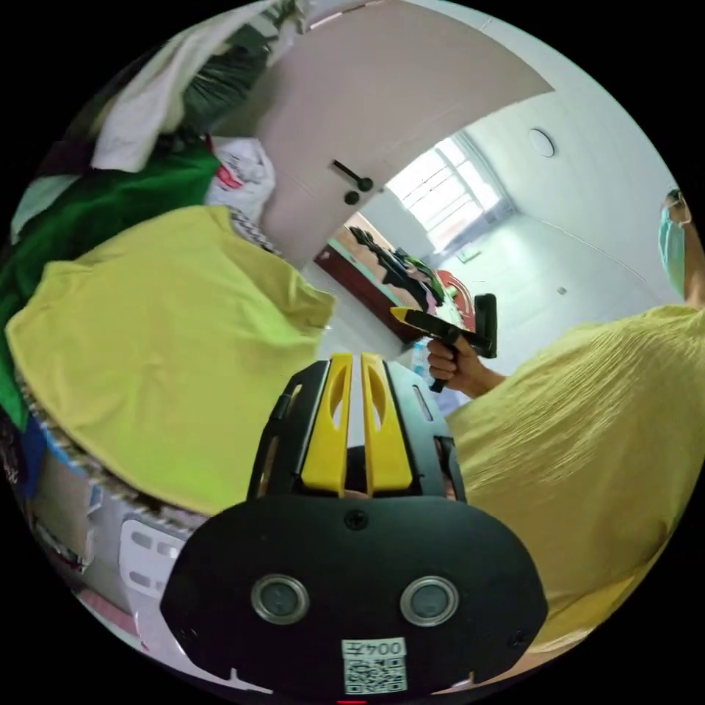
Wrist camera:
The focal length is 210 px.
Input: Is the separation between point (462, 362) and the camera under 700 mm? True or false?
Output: True.
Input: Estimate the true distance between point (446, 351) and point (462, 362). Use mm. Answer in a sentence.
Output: Point (462, 362) lies at a distance from point (446, 351) of about 36 mm.
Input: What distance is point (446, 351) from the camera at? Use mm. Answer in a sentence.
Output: The distance from the camera to point (446, 351) comes out to 320 mm.
